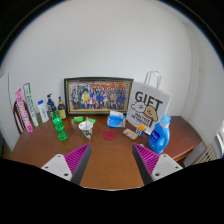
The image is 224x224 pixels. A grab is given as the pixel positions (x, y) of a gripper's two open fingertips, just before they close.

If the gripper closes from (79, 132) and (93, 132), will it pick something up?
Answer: Yes

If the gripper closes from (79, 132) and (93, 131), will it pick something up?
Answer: Yes

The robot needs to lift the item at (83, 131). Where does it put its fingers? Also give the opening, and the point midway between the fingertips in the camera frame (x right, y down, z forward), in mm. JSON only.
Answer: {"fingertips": [[79, 133], [93, 132]], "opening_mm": 88, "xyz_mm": [-161, 134, 526]}

